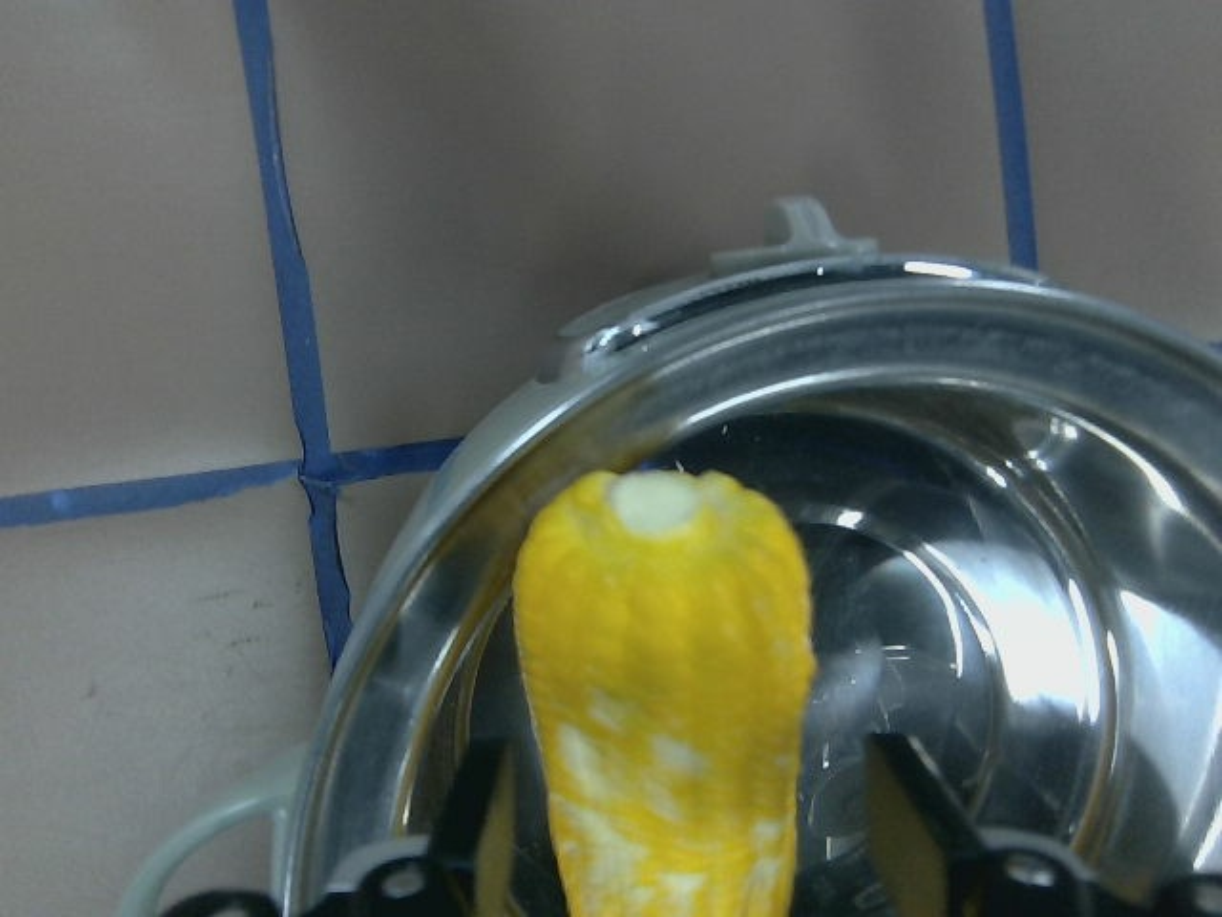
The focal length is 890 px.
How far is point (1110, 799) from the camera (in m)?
0.251
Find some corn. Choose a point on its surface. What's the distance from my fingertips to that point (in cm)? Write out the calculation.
Where the fingertips would meet: pixel (684, 779), depth ≈ 16.0 cm
Corn: pixel (659, 581), depth ≈ 14.8 cm
Ahead = object depth - fingertip depth = 14.8 - 16.0 = -1.2 cm
Right of the fingertips ≈ -0.5 cm
Down from the fingertips ≈ -3.7 cm
Total distance = √(ahead² + right² + down²) = √((-1.2)² + (-0.5)² + (-3.7)²) = 3.9 cm
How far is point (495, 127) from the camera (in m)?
0.279
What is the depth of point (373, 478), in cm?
28.4
